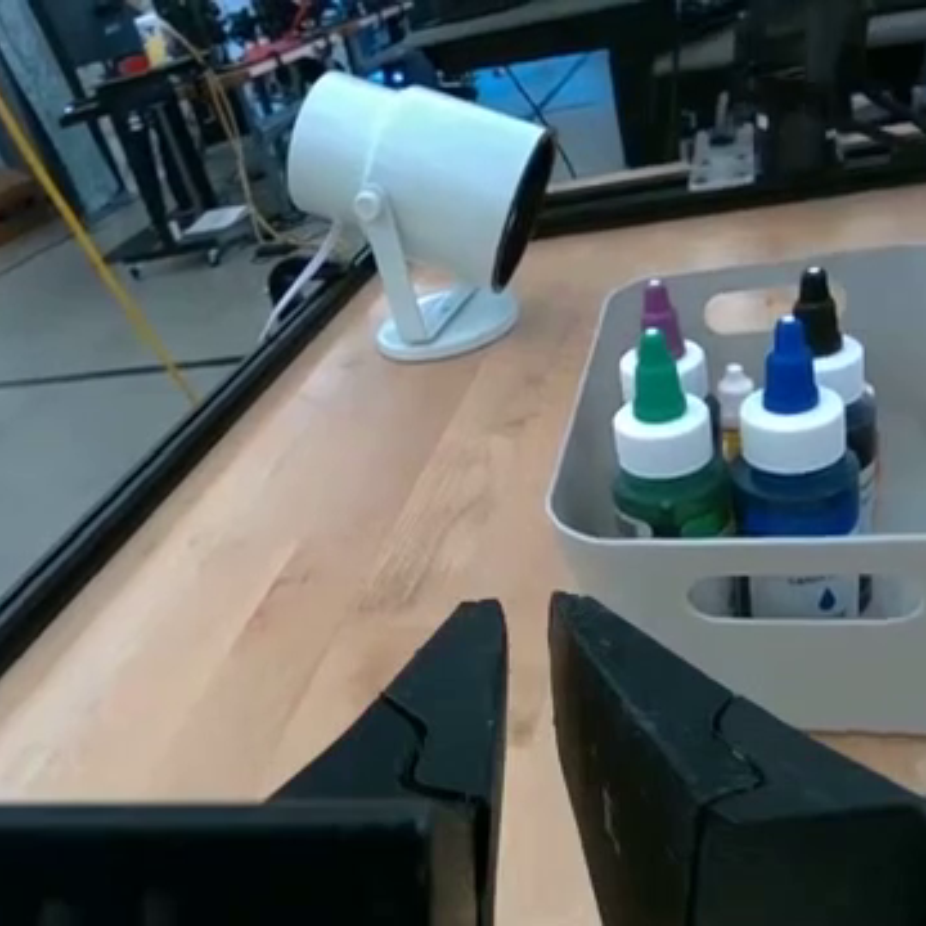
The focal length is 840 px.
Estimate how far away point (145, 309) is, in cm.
373.8
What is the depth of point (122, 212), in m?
4.69
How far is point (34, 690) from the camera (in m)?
0.37
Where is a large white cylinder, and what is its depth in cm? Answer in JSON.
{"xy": [410, 168], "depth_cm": 51.0}
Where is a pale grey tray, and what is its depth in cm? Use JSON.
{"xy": [816, 670], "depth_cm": 24.0}
